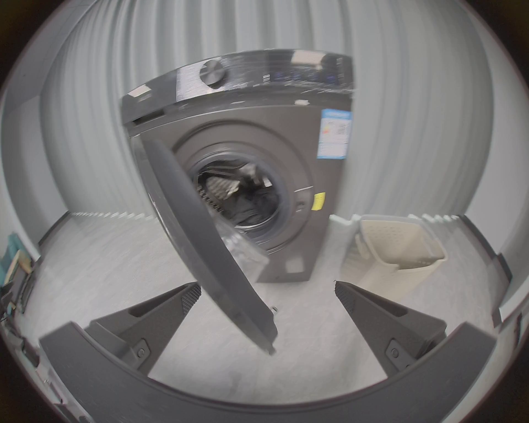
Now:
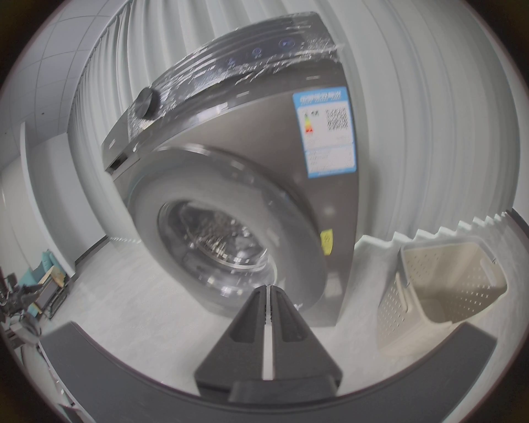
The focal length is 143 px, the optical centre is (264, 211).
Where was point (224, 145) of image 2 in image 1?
[272, 126]
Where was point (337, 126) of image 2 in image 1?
[341, 133]
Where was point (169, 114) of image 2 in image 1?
[235, 91]
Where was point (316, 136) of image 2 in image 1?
[328, 135]
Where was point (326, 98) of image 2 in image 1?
[339, 116]
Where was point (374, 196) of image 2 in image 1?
[341, 183]
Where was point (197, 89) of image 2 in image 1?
[265, 83]
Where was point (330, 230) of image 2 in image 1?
[323, 193]
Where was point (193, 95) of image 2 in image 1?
[261, 85]
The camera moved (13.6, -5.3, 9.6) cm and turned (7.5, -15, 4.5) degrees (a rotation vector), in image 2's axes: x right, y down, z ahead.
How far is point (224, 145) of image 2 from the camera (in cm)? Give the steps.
In image 1: (272, 126)
Lens distortion: too large to triangulate
Depth by eye ≈ 19.3 cm
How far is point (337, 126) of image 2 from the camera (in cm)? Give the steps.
In image 1: (341, 133)
Lens distortion: too large to triangulate
Depth by eye ≈ 15.0 cm
